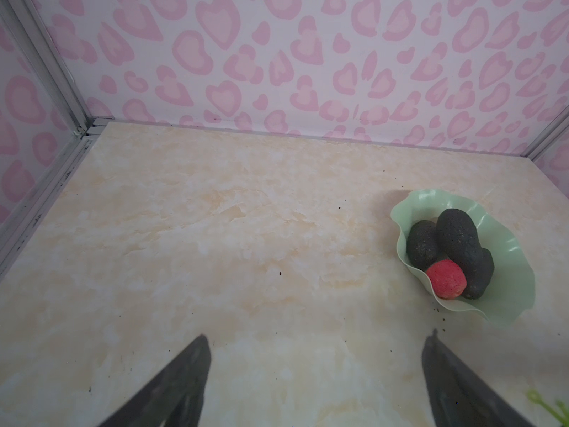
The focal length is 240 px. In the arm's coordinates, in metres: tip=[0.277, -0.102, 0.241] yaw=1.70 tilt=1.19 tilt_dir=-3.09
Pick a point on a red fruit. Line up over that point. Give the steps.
Red fruit: at (446, 278)
Going straight down, the gripper lands at: (273, 407)
Gap right in the picture ~ 0.232 m
Gap up in the picture ~ 0.136 m
Picture right, in the arm's axes = (cos(yaw), sin(yaw)) = (cos(1.70), sin(1.70)) = (-0.129, 0.992)
Picture up, in the arm's axes = (-sin(yaw), cos(yaw)) = (-0.992, -0.129)
Move = gap right * picture right + gap up * picture up = 0.232 * (-0.129, 0.992) + 0.136 * (-0.992, -0.129) = (-0.165, 0.213) m
Goal = tip + move = (0.277, -0.102) + (-0.165, 0.213) = (0.112, 0.111) m
Distance to move = sqrt((-0.165)**2 + 0.213**2) = 0.269 m
Lined up already (within 0.02 m)? 0.269 >= 0.02, so no
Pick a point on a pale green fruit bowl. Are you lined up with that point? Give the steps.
Pale green fruit bowl: at (517, 295)
Going straight down, the gripper lands at: (273, 407)
Gap right in the picture ~ 0.347 m
Gap up in the picture ~ 0.120 m
Picture right, in the arm's axes = (cos(yaw), sin(yaw)) = (cos(1.70), sin(1.70)) = (-0.129, 0.992)
Picture up, in the arm's axes = (-sin(yaw), cos(yaw)) = (-0.992, -0.129)
Move = gap right * picture right + gap up * picture up = 0.347 * (-0.129, 0.992) + 0.120 * (-0.992, -0.129) = (-0.164, 0.329) m
Goal = tip + move = (0.277, -0.102) + (-0.164, 0.329) = (0.113, 0.227) m
Distance to move = sqrt((-0.164)**2 + 0.329**2) = 0.368 m
Lined up (within 0.02 m)? 0.368 >= 0.02, so no
